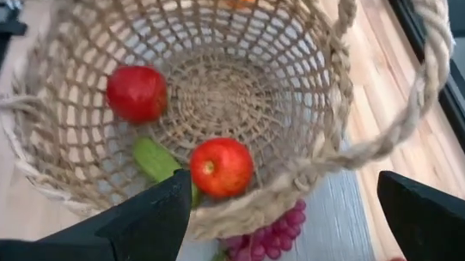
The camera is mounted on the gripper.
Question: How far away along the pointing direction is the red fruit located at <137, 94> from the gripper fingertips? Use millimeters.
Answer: ~244 millimeters

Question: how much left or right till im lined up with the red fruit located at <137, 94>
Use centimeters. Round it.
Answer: 17 centimeters to the left

